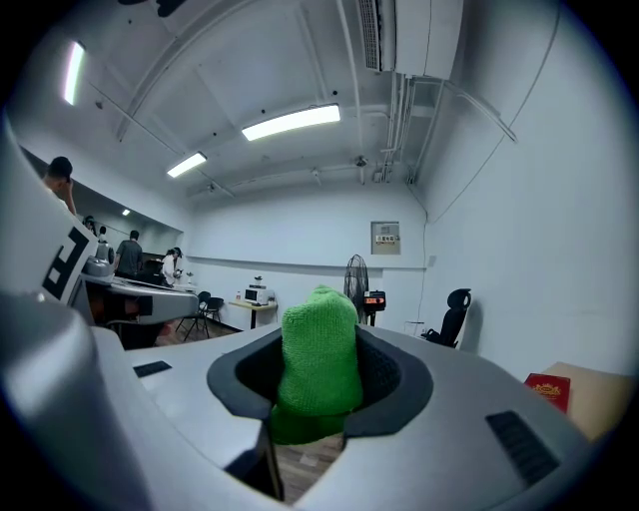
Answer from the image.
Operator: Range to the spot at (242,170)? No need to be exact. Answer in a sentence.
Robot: The spot at (242,170) appears at a camera distance of 265 centimeters.
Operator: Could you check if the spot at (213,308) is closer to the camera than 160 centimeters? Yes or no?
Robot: no
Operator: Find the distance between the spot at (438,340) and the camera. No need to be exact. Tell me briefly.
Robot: The depth of the spot at (438,340) is 88 centimeters.
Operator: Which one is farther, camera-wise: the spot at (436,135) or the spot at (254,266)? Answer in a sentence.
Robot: Between the spot at (436,135) and the spot at (254,266), the object deeper in the scene is the spot at (254,266).
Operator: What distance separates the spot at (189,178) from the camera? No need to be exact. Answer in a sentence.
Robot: Looking through the camera, the spot at (189,178) is about 282 centimeters away.
